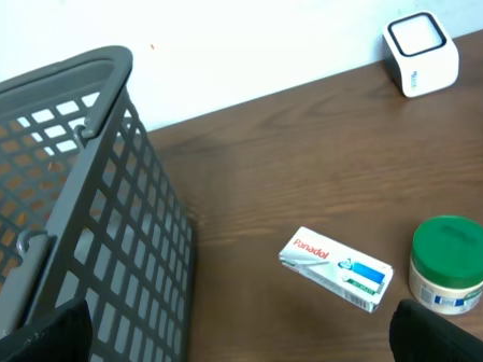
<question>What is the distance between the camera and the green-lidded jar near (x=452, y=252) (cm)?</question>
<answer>30.7 cm</answer>
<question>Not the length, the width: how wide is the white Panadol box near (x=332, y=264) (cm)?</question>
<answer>5.3 cm</answer>
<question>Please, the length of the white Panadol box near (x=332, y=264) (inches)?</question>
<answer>4.7 in</answer>
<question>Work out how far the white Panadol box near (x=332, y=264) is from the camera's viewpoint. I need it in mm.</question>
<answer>395 mm</answer>
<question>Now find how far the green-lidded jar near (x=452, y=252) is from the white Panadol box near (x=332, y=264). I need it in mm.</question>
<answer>124 mm</answer>
